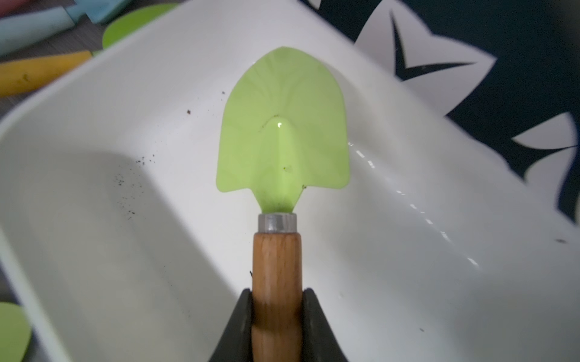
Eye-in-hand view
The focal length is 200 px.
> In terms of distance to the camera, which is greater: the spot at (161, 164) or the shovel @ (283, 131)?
The spot at (161, 164) is the more distant one.
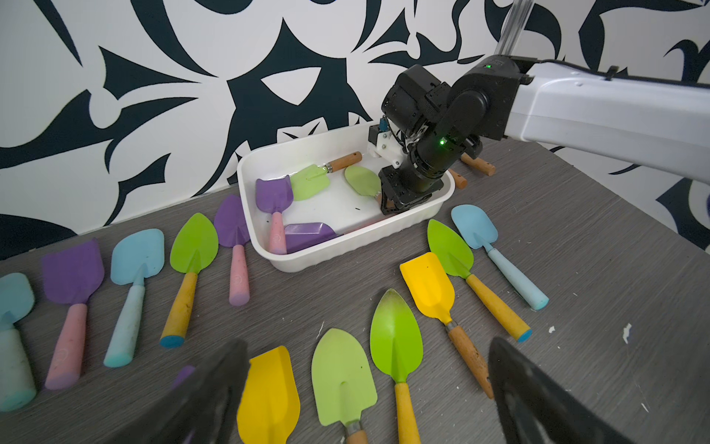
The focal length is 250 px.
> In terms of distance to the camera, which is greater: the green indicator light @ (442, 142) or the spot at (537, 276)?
The spot at (537, 276) is the more distant one.
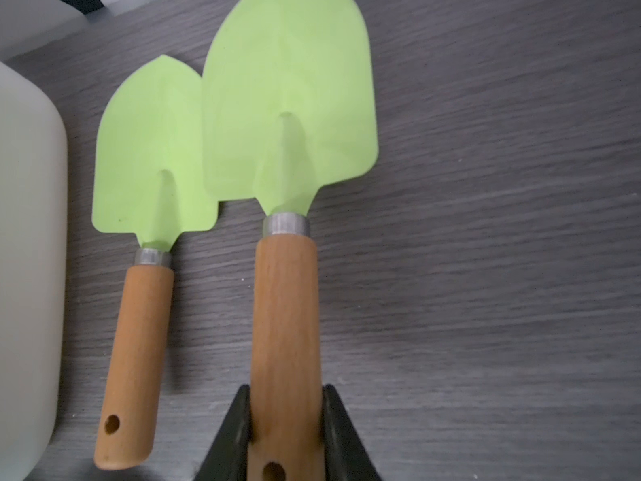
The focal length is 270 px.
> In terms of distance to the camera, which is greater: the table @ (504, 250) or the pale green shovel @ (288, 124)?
The table is the more distant one.
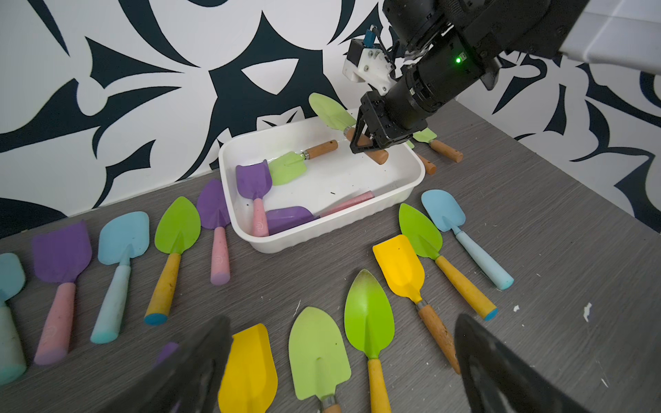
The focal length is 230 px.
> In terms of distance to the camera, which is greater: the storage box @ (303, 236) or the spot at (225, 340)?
The storage box @ (303, 236) is the more distant one.
